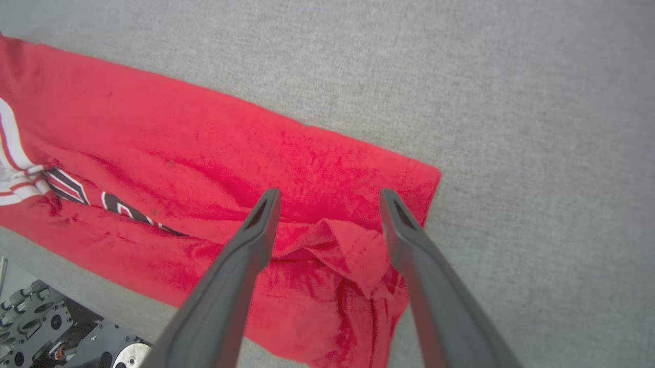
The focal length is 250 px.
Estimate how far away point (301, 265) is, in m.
0.145
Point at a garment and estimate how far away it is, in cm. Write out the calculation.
Pixel: (133, 143)
Edge pixels: (158, 299), (229, 96)
Span in the image = sqrt((229 - 158)^2 + (299 - 96)^2) = 215 px
Real span: about 14.6 cm
Distance = focal length * real span / span in the image = 250 * 14.6 / 215 = 17.0 cm
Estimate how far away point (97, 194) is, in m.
0.185
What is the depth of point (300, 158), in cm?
15.8
